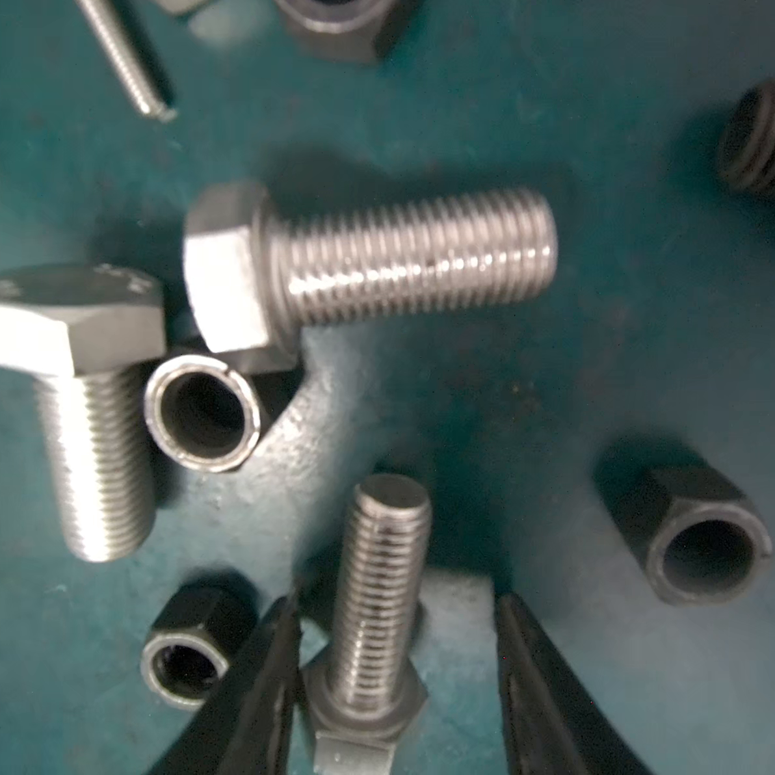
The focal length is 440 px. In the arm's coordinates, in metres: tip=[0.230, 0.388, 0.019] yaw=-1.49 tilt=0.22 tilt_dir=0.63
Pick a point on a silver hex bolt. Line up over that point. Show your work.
Silver hex bolt: at (389, 528)
Where the gripper would land: (386, 622)
Offset right in the image ~ 0.002 m
Offset up in the image ~ 0.029 m
Image right, in the arm's axes = (cos(yaw), sin(yaw)) = (cos(-1.49), sin(-1.49)) = (0.081, -0.997)
Image up, in the arm's axes = (-sin(yaw), cos(yaw)) = (0.997, 0.081)
Move = offset right * image right + offset up * image up = 0.002 * (0.081, -0.997) + 0.029 * (0.997, 0.081) = (0.029, 0.000) m
Target = tip + move = (0.230, 0.388) + (0.029, 0.000) = (0.259, 0.388) m
Distance to move = sqrt(0.029**2 + 0.000**2) = 0.029 m
Lined up before the move (within 0.02 m)? 0.029 >= 0.02, so no
